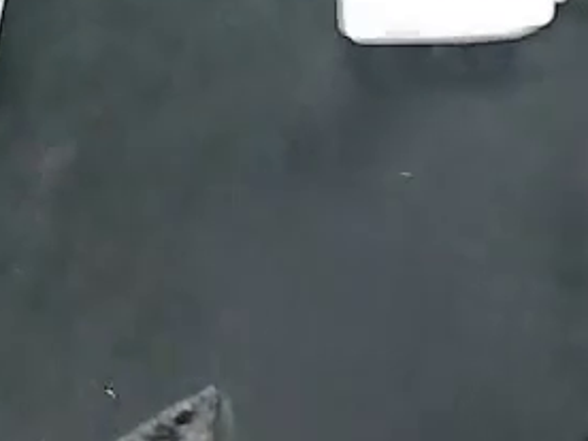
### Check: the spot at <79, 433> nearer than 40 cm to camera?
Yes

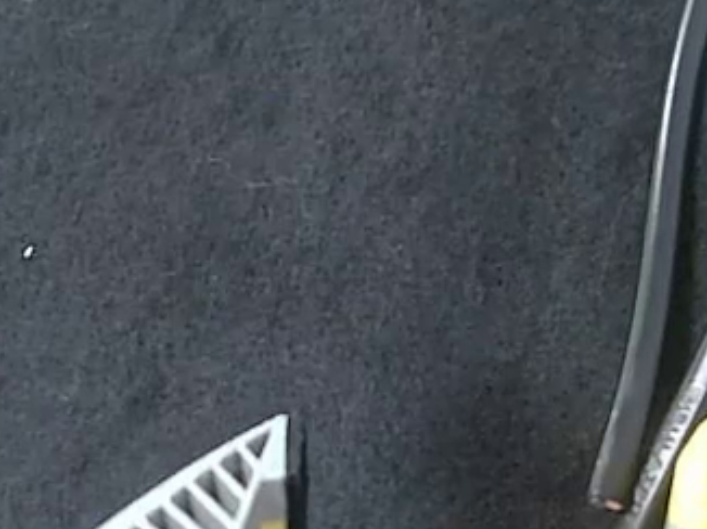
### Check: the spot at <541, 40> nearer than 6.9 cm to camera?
No

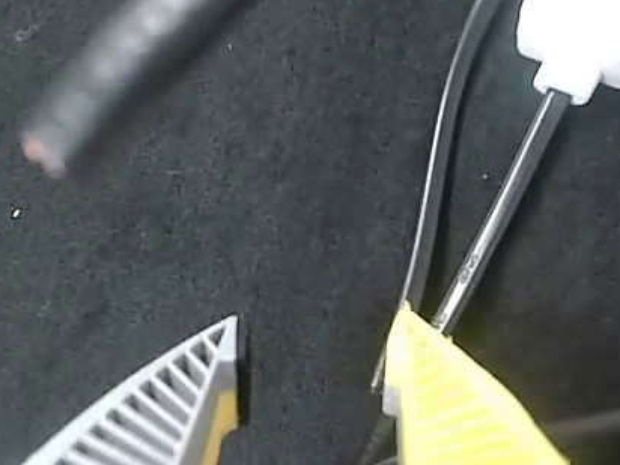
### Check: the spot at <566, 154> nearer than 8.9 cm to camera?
No

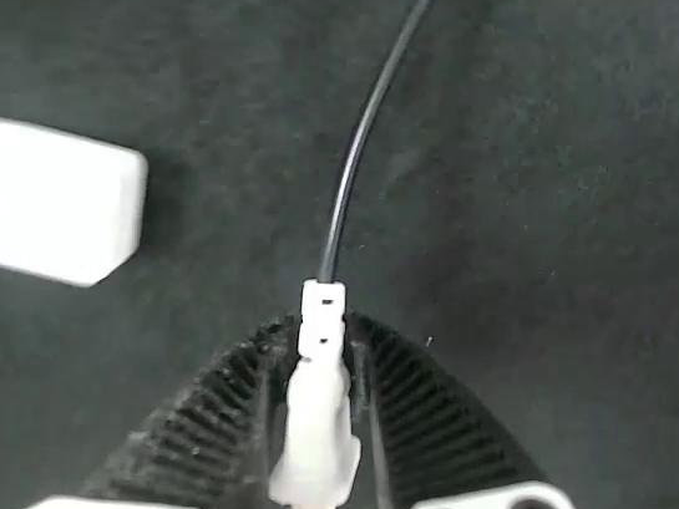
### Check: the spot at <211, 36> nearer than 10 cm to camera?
No

